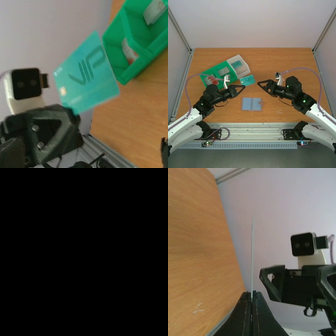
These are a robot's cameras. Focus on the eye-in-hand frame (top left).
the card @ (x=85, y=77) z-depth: 16.1 cm
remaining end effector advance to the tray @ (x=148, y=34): 40.4 cm
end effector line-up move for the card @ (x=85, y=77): left by 0.6 cm; up by 0.6 cm
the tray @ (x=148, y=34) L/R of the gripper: right
